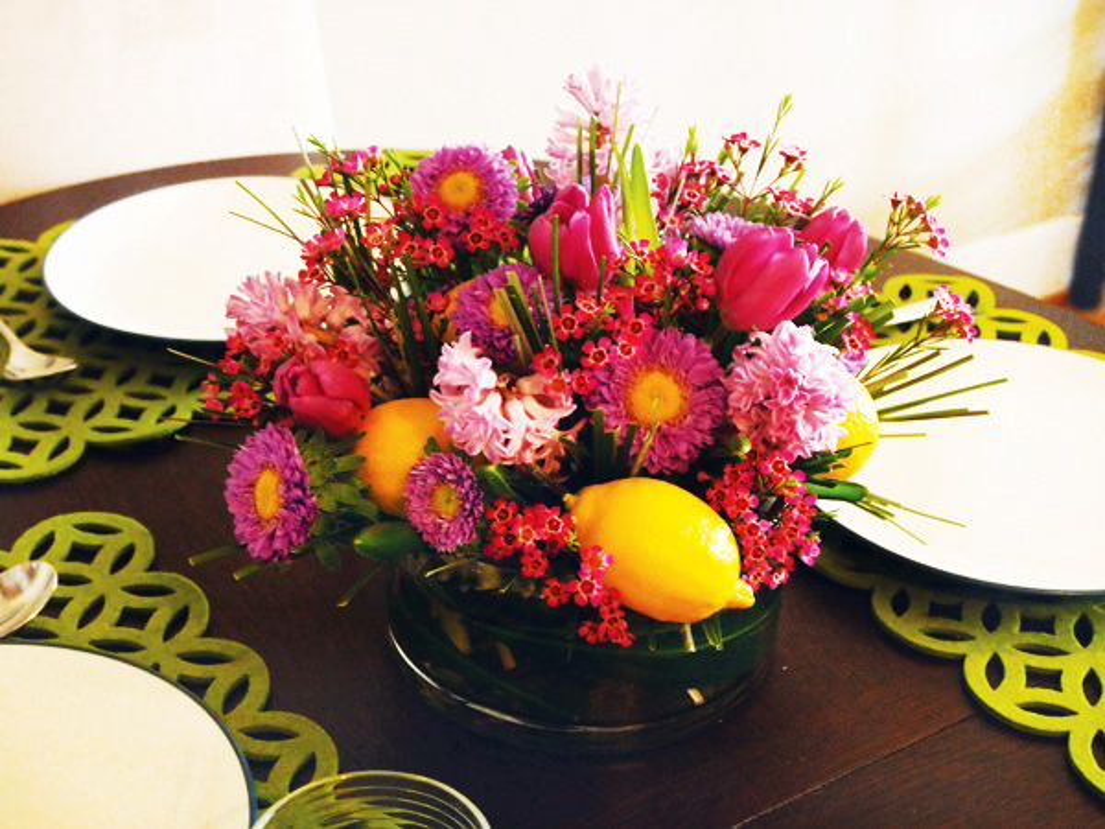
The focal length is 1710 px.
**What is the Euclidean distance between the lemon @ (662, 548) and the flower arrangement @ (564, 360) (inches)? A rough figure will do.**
It comes to 4 in.

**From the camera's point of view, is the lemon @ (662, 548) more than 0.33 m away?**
Yes.

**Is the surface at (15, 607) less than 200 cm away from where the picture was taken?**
Yes.

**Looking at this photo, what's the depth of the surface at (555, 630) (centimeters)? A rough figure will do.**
The depth is 76 cm.

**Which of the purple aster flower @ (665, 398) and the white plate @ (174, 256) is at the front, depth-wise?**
It looks like the purple aster flower is nearer.

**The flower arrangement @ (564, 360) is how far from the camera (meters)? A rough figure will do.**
Depth: 0.75 m.

